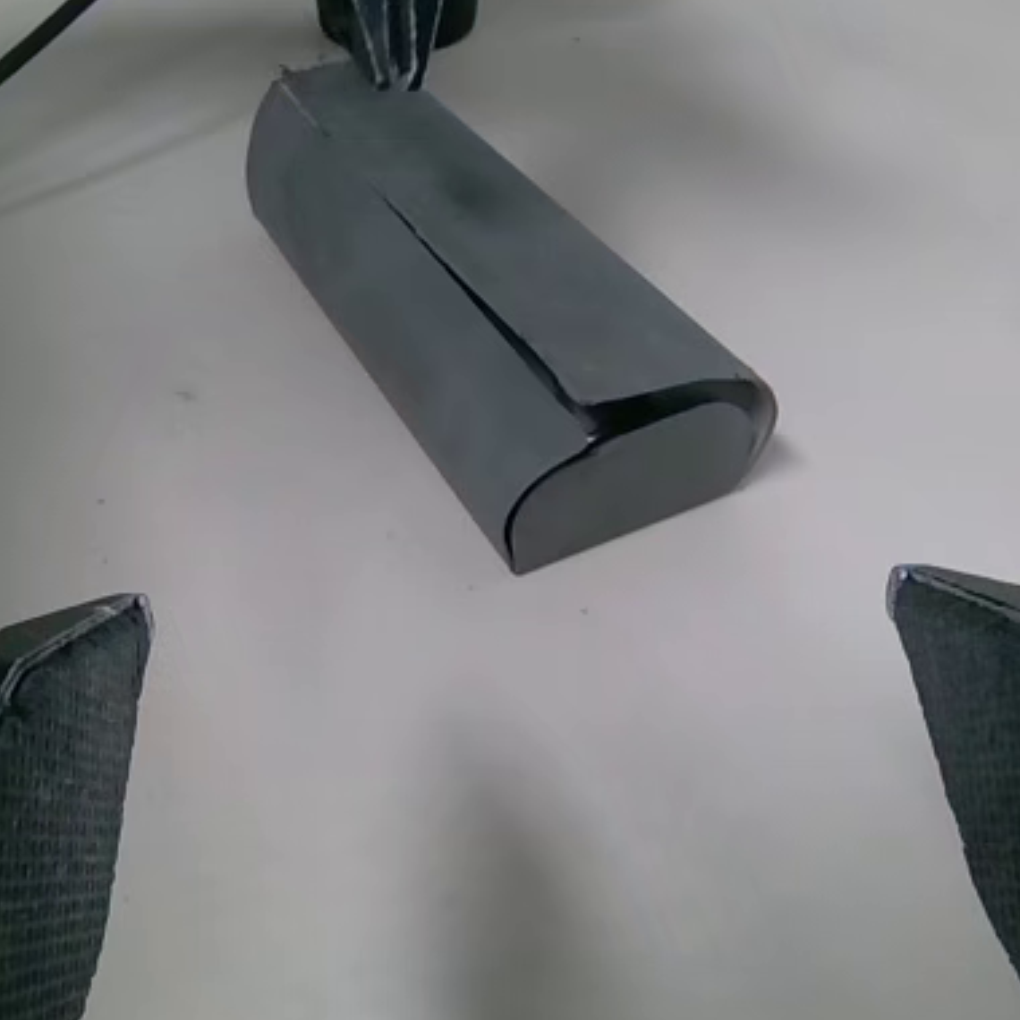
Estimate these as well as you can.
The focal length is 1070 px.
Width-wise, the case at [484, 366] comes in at 0.061 metres.
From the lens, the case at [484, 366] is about 0.212 metres away.
